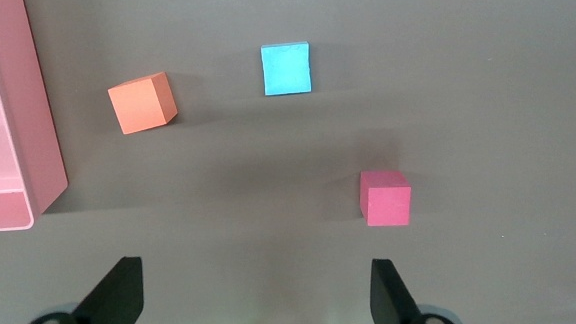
Q: Does a 100 millimetres opening suffice to grasp the red cube across its width? (yes/no)
A: Yes.
Q: Estimate depth: the red cube. Measure in mm. No need to be exact.
A: Approx. 532 millimetres.
